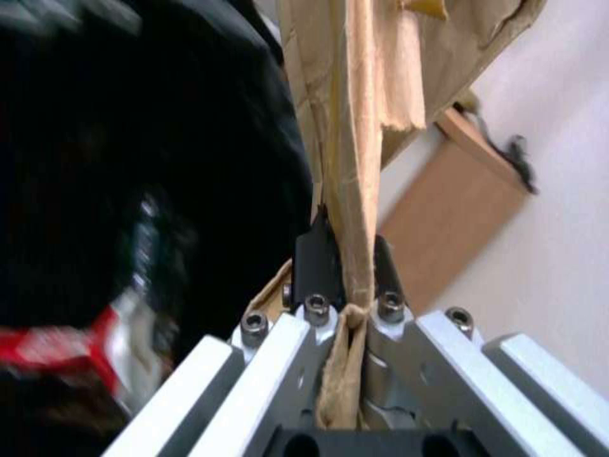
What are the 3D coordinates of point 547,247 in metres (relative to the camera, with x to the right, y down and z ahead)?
(0.426, 0.024, 0.542)

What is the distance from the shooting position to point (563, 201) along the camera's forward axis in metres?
0.529

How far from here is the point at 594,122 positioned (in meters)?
0.503

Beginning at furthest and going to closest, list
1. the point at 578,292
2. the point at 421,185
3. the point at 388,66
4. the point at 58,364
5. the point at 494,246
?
the point at 494,246 > the point at 578,292 > the point at 421,185 > the point at 58,364 > the point at 388,66

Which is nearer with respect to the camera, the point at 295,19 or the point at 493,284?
the point at 295,19

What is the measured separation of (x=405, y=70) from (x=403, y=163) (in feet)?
1.021

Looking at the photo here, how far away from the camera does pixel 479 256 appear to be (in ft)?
2.075

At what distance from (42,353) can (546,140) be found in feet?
2.396

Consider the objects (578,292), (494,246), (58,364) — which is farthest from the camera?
(494,246)

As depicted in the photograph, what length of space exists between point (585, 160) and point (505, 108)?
154 mm

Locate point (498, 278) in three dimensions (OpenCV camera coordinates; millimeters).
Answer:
(377, 73, 600)

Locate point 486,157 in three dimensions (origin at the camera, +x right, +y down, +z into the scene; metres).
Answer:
(0.254, -0.075, 0.432)

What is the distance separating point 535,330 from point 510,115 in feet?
1.009

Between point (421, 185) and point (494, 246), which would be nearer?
point (421, 185)

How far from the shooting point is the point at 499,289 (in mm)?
599

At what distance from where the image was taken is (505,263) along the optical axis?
0.593m

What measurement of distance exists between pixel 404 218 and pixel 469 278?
300 mm

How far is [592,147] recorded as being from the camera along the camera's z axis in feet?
1.651

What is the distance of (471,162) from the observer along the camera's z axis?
42.3 cm

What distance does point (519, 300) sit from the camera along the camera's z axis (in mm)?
570

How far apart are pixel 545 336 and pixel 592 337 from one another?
0.201ft

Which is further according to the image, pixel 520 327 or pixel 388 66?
pixel 520 327

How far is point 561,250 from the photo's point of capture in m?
0.526
